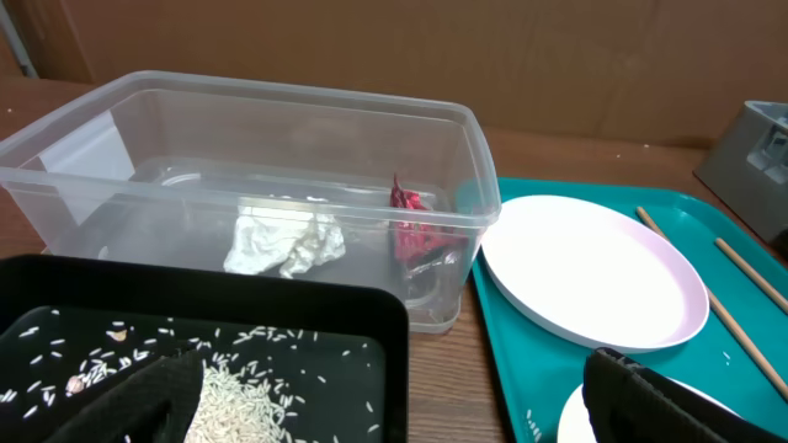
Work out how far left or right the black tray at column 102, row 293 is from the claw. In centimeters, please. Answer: left by 19.8
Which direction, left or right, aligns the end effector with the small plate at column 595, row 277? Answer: right
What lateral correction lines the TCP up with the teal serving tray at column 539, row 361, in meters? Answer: right by 0.103
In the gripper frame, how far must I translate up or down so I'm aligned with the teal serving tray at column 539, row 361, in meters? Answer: down by 0.140
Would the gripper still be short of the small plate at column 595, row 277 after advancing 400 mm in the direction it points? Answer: No
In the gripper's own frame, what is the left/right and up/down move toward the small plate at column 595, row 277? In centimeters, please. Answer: right by 17.6, down by 12.6
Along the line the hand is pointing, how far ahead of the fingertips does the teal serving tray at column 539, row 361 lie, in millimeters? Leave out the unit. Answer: 140
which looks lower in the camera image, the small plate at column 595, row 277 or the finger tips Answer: The finger tips
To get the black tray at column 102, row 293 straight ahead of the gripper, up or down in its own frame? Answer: down
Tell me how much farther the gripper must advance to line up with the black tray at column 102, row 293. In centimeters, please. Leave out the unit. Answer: 14.8
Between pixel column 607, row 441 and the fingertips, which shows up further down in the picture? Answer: Pixel column 607, row 441
